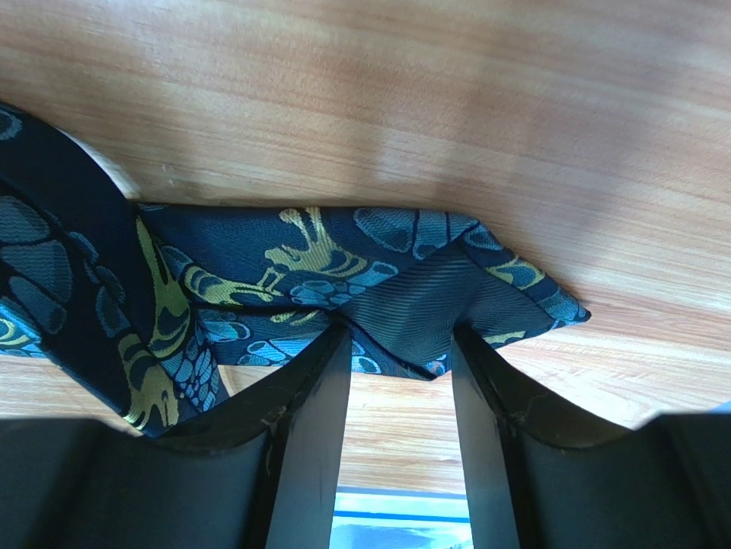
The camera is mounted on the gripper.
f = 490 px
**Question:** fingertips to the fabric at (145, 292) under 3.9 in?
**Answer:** Yes

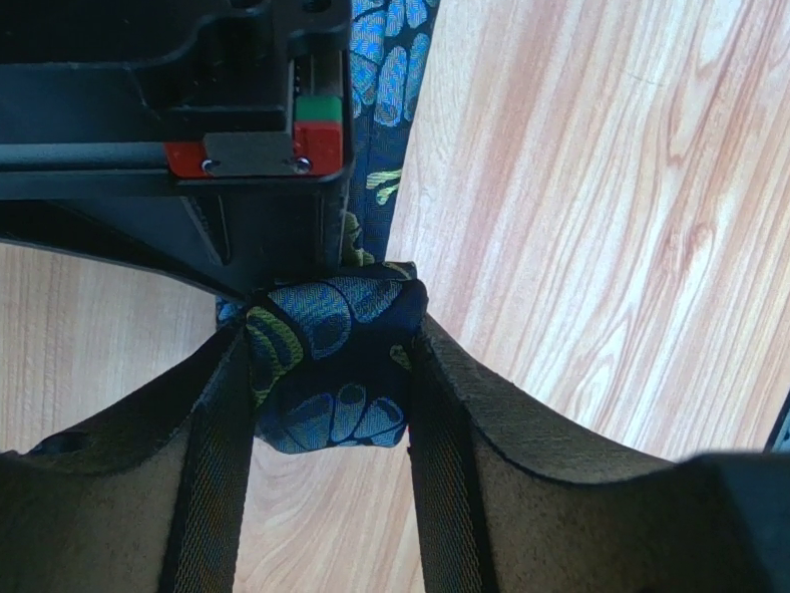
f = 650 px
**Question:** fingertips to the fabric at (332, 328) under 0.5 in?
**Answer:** No

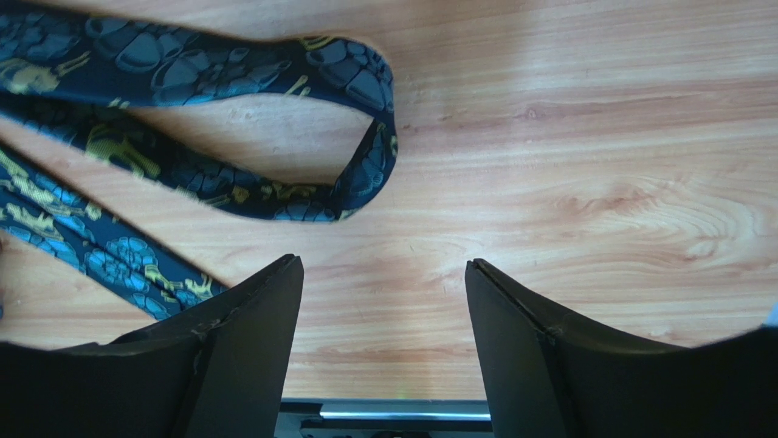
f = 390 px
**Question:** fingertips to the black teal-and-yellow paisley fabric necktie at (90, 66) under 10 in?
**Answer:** Yes

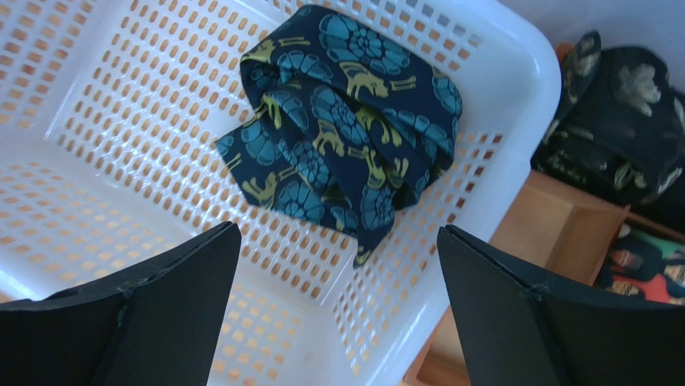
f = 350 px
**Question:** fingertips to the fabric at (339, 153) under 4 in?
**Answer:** Yes

